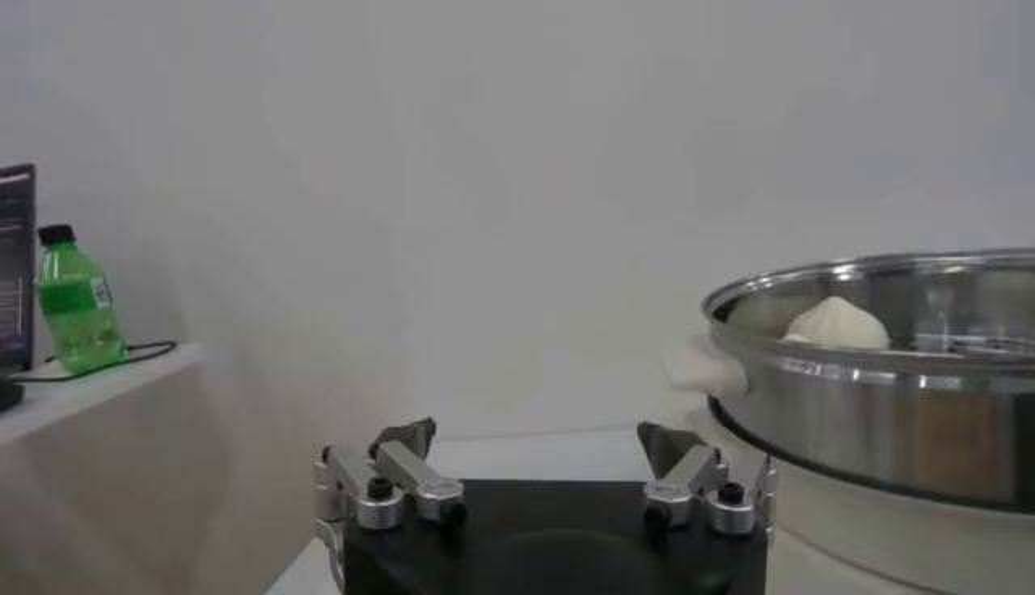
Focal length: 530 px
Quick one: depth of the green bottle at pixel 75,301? Roughly 0.592 m.
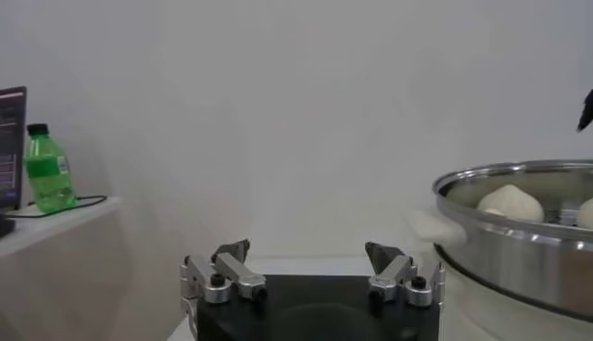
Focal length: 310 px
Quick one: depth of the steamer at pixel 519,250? Roughly 0.253 m.
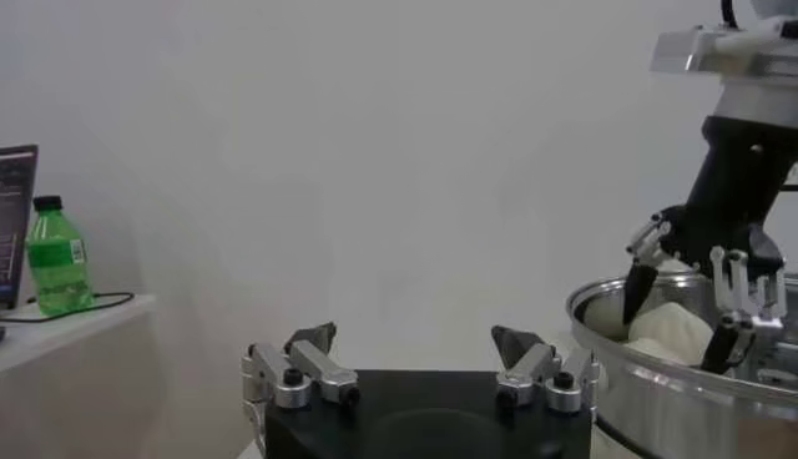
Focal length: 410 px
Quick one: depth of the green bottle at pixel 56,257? Roughly 0.571 m.
